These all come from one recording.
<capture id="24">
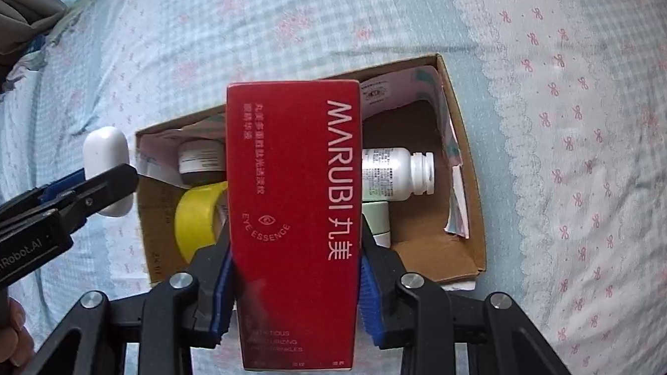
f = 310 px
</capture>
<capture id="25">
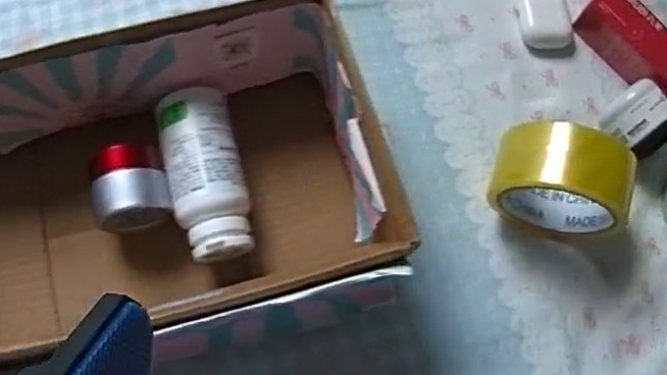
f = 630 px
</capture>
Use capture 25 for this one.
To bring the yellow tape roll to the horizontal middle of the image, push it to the left.
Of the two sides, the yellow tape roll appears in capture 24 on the left.
